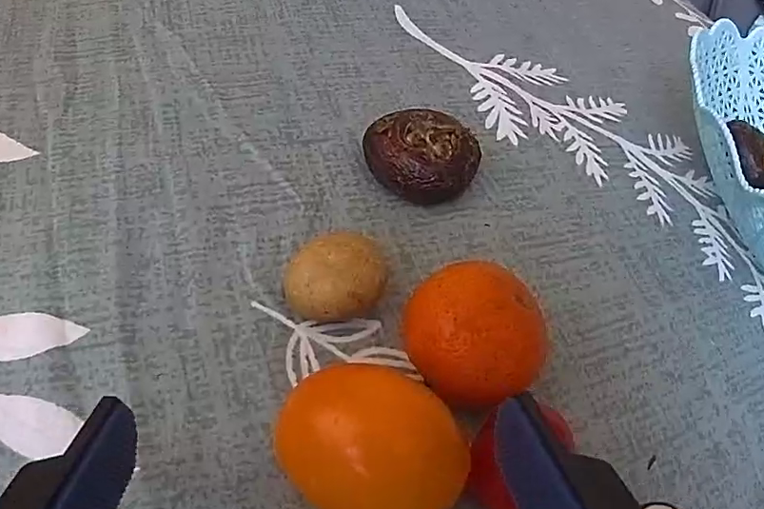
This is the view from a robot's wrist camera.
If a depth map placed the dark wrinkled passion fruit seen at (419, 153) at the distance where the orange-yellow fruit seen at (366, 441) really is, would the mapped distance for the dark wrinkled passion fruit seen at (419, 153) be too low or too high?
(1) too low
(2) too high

(1) too low

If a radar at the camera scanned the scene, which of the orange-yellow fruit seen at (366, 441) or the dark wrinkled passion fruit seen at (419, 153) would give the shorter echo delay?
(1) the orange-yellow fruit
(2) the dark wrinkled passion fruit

(1) the orange-yellow fruit

